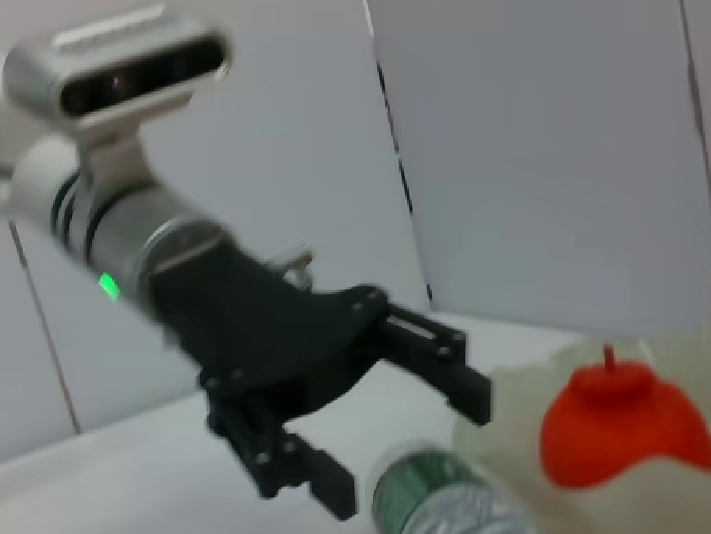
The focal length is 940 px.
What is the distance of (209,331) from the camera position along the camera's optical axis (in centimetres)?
39.0

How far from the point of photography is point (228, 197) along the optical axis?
0.967 metres

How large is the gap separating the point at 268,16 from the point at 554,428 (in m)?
0.610

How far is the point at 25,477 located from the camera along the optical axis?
0.804m

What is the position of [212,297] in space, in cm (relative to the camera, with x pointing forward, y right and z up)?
(40.1, -6.1, -1.3)

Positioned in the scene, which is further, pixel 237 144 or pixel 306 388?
pixel 237 144

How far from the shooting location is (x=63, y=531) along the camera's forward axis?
2.164ft

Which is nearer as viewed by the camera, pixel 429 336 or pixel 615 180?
pixel 429 336

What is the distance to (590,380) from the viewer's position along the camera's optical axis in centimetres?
51.2

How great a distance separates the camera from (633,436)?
48.9 cm

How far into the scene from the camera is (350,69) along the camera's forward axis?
1026 mm

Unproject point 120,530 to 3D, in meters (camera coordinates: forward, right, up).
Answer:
(0.636, -0.161, -0.181)

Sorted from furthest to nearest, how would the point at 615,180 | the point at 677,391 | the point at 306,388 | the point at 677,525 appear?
1. the point at 615,180
2. the point at 677,391
3. the point at 677,525
4. the point at 306,388

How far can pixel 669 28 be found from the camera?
67.3cm

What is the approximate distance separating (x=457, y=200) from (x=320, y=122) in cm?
17.1

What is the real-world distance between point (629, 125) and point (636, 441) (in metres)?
0.319

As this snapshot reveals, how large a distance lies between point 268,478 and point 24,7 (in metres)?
0.657

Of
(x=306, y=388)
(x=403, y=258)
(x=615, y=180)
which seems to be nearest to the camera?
(x=306, y=388)

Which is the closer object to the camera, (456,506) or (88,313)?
(456,506)

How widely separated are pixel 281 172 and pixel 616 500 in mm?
632

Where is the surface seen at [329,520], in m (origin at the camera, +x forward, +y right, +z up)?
(0.577, -0.016, -0.157)

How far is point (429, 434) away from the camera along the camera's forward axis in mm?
685
